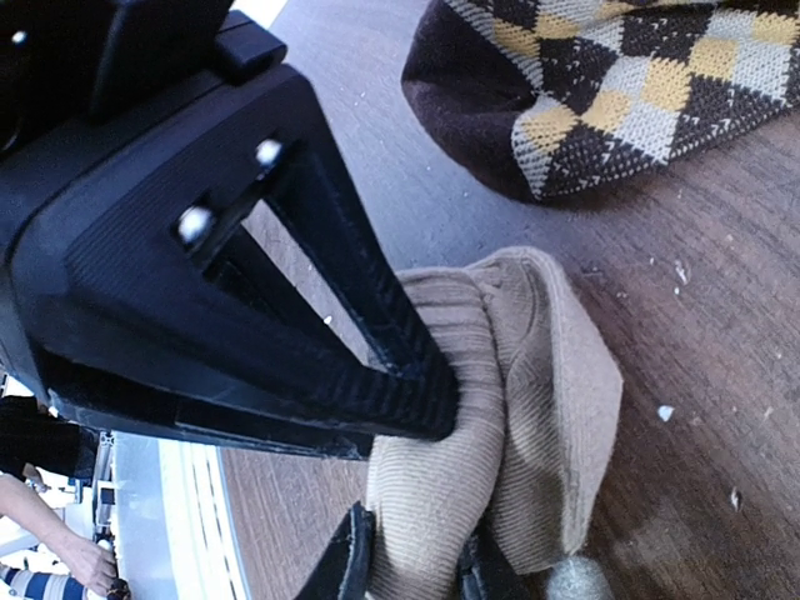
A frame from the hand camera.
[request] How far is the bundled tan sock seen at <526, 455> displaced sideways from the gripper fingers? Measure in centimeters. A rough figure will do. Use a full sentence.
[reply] To line the gripper up with the bundled tan sock seen at <526, 455>, it needs to move 2 cm to the right.
